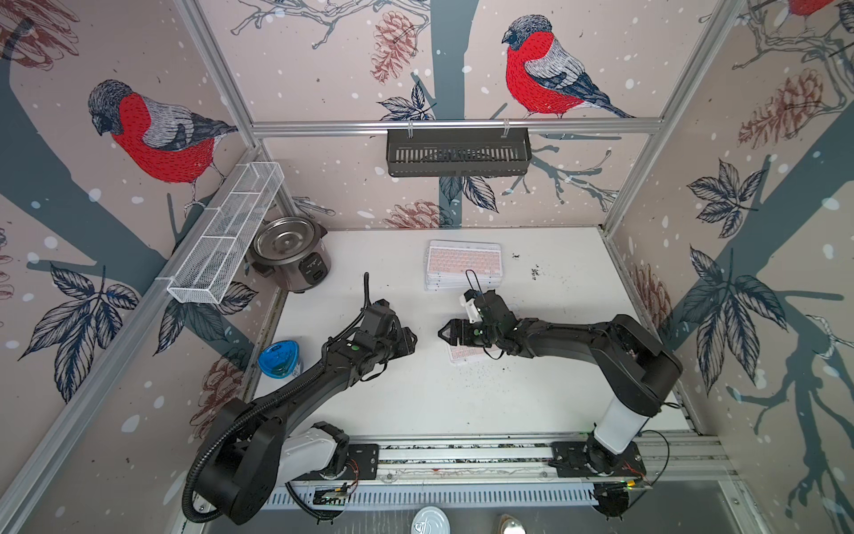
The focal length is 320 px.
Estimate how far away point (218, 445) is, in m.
0.39
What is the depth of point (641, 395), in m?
0.46
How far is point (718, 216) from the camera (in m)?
0.74
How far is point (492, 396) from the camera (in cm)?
85.0
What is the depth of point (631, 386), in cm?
46.8
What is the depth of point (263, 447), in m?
0.41
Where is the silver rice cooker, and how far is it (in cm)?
(291, 250), 100.6 cm
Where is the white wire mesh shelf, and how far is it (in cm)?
(219, 243), 77.3 cm
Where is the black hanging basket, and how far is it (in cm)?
(410, 152), 95.7 cm
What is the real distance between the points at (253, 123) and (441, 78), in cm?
55.6
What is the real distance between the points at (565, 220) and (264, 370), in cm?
111.7
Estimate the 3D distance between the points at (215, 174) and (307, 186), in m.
0.31
